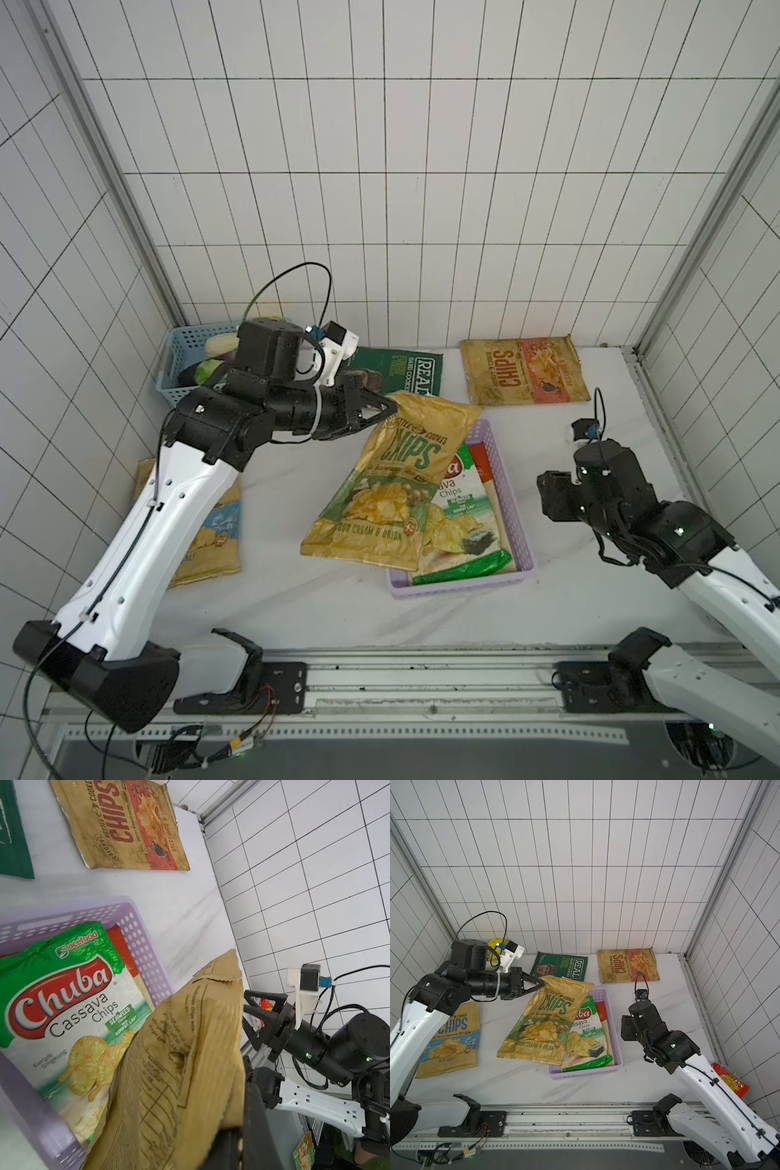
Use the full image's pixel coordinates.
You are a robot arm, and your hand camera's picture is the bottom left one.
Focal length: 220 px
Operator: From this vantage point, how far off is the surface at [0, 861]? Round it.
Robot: I'd estimate 35 cm.
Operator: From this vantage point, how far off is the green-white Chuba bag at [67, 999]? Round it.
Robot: I'd estimate 33 cm.
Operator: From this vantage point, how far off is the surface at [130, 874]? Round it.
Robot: I'd estimate 52 cm.
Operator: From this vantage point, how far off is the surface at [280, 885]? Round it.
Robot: I'd estimate 66 cm.
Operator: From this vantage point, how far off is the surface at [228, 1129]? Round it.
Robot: I'd estimate 7 cm.
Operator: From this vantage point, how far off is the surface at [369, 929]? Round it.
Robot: I'd estimate 53 cm.
